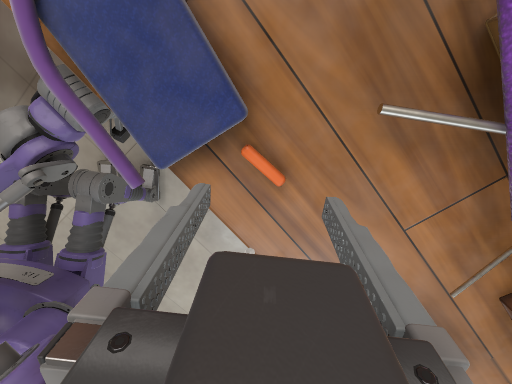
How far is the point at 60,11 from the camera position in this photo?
20.3cm

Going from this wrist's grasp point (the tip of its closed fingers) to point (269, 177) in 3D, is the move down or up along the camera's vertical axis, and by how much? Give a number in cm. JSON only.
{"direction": "up", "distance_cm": 2.3}

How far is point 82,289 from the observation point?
0.612 meters

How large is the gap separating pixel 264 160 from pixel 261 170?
0.012m

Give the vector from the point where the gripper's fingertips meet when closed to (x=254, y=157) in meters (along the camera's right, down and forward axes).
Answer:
(-0.010, -0.044, 0.089)

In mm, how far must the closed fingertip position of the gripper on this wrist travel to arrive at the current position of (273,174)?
100

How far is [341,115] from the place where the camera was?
24.7cm

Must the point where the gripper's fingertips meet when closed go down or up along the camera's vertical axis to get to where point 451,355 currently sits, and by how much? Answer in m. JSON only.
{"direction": "down", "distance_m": 0.039}

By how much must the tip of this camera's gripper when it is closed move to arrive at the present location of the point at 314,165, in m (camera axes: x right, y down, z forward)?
(0.060, -0.037, 0.102)

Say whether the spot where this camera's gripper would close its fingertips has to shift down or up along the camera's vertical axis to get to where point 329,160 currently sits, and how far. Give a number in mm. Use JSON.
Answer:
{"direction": "up", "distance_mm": 42}

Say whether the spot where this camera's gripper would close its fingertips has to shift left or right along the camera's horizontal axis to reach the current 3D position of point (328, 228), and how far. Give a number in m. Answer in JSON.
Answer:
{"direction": "right", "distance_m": 0.038}

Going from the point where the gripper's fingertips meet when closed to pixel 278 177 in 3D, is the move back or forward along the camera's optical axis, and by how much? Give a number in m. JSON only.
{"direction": "forward", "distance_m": 0.097}

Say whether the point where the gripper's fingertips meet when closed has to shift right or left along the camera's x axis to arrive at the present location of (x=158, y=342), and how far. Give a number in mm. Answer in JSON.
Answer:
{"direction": "left", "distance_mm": 30}

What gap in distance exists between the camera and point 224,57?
23.2 cm

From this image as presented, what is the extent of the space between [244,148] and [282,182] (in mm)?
58

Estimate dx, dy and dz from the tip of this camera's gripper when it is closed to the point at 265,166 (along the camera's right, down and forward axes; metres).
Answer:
(0.003, -0.035, 0.092)

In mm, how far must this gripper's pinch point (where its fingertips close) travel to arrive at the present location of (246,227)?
150

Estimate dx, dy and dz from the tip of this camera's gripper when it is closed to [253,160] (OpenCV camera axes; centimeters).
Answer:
(-1.1, -4.1, 9.0)

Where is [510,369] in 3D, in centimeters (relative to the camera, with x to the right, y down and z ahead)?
(42.4, 29.6, 39.1)
